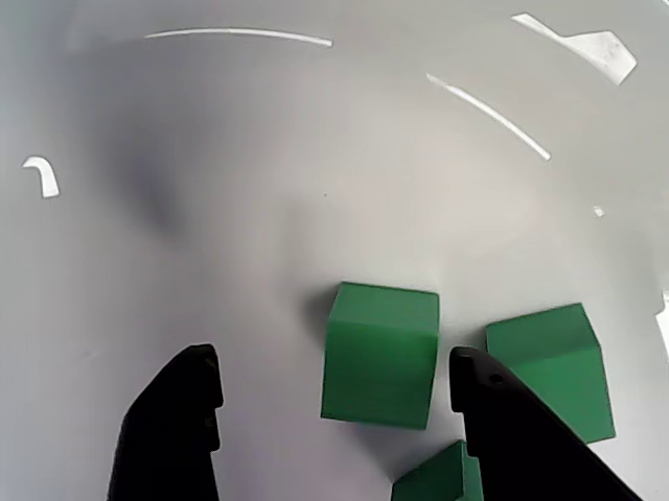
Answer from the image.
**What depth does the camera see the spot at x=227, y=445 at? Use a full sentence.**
The spot at x=227, y=445 has a depth from the camera of 0.143m.

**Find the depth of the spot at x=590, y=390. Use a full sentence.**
The distance from the camera to the spot at x=590, y=390 is 0.103m.

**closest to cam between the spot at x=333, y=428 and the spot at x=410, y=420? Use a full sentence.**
In the comparison between the spot at x=333, y=428 and the spot at x=410, y=420, the closer to the camera is the spot at x=410, y=420.

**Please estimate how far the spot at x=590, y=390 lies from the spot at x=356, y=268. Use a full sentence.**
The vector from the spot at x=590, y=390 to the spot at x=356, y=268 has a length of 0.055m.

